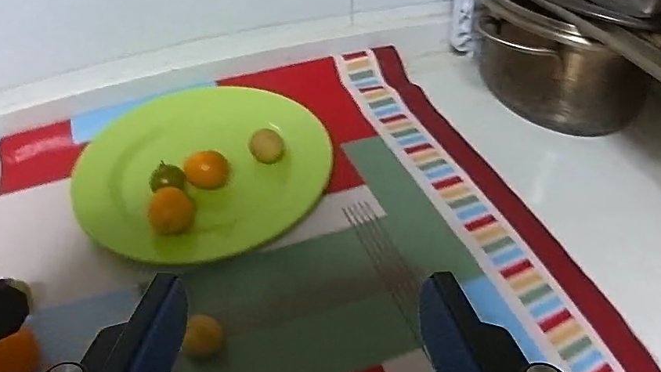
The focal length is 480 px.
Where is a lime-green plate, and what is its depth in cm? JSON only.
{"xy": [263, 200], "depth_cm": 36.5}
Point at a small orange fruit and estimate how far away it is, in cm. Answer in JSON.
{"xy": [11, 359], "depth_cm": 23.5}
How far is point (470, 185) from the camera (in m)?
0.378
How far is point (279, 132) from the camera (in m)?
0.425
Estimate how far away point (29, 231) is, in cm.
35.6
